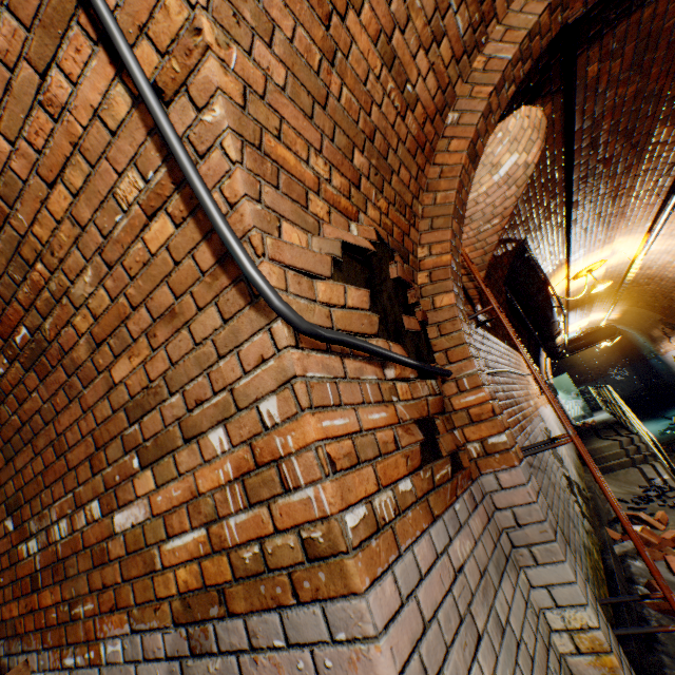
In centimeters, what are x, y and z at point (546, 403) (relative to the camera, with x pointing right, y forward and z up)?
(547, 881, -172)

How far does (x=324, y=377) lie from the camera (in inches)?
42.3

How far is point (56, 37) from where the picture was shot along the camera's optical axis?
1.06 m

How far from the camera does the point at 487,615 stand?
1.25 m

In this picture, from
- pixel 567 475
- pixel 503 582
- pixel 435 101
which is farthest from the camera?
pixel 567 475

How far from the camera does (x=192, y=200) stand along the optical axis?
1.10m

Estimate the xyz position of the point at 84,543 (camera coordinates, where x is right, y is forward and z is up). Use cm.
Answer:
(-119, 159, -97)

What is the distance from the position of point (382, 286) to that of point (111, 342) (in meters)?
1.25

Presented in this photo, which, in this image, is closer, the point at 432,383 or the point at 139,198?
the point at 139,198

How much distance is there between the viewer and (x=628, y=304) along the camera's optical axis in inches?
478

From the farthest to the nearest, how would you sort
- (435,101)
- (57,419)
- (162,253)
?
(435,101) > (57,419) > (162,253)

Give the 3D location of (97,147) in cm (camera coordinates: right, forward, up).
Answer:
(-83, 117, 66)

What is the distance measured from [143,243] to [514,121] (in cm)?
419

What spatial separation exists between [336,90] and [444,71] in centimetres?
105

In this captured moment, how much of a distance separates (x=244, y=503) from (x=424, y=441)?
0.80 m

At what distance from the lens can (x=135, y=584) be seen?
1343 mm

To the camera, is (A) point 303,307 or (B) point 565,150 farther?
(B) point 565,150

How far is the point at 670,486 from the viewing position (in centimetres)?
649

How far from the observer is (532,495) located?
175cm

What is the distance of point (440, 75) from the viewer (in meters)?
2.03

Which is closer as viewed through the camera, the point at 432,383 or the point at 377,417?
the point at 377,417

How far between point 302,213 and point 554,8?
226cm

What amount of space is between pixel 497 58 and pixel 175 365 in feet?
8.56
